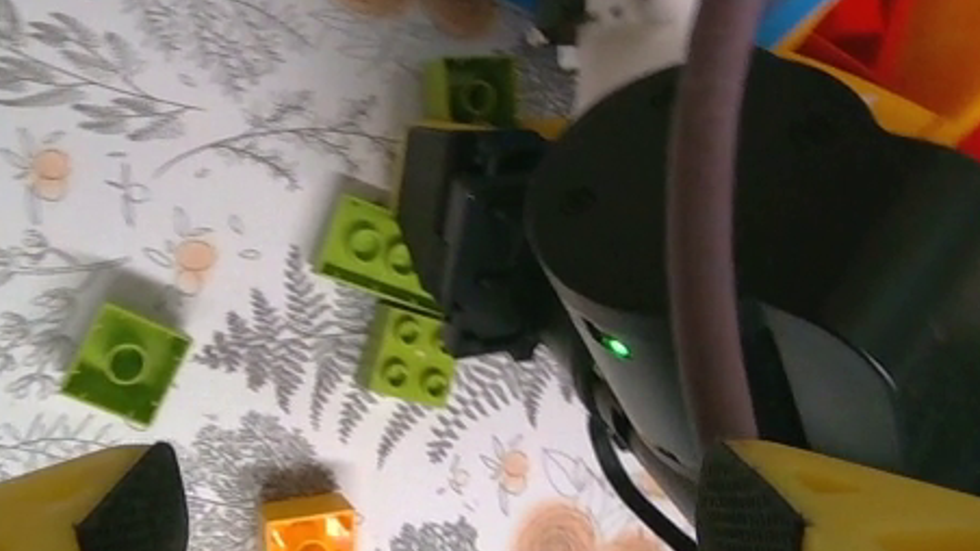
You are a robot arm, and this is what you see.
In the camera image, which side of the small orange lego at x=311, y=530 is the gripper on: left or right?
right
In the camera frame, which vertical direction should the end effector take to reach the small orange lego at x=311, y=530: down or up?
down
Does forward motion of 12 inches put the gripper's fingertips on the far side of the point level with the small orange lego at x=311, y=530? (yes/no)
Yes.
